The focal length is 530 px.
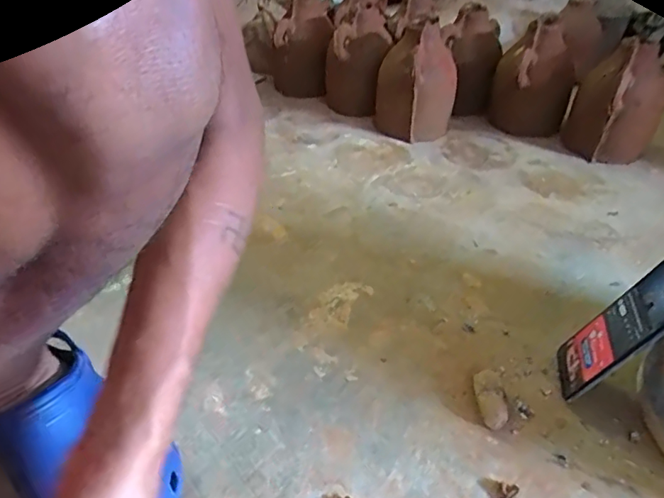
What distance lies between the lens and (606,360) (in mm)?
500

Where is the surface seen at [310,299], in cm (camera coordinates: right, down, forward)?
(-2.6, 6.1, 63.4)

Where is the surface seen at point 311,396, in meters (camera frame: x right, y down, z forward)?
(-0.020, 0.146, 0.521)

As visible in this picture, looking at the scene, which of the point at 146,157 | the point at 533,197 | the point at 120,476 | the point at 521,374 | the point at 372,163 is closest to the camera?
the point at 146,157

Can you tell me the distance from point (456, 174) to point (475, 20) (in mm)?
456

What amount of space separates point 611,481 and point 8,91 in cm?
52.5

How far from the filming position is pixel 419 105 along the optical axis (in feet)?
3.139

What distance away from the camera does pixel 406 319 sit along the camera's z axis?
0.614m

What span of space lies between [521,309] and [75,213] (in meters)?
0.523

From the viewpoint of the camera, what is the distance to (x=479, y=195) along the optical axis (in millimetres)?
868

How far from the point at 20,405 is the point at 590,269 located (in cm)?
64.5

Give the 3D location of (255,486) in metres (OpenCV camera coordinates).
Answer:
(-0.065, 0.201, 0.446)

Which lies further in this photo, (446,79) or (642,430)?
(446,79)

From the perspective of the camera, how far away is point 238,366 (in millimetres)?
552

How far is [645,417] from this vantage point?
49.1 centimetres

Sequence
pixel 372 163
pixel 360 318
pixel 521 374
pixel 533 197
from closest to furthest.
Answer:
1. pixel 521 374
2. pixel 360 318
3. pixel 533 197
4. pixel 372 163

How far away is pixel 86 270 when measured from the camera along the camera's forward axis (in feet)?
0.883

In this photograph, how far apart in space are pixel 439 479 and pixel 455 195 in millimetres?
467

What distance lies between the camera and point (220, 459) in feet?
1.524

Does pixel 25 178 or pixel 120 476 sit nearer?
pixel 25 178

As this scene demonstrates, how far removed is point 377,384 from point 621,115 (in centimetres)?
66.4

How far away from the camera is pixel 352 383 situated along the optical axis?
1.765 ft

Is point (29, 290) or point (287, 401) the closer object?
point (29, 290)
